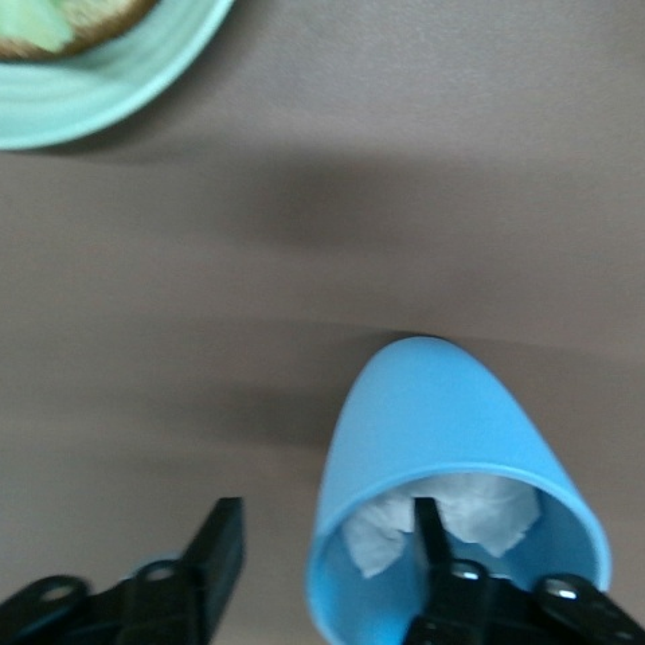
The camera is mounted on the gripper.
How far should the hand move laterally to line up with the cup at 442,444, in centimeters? Right: 3.1 centimeters.
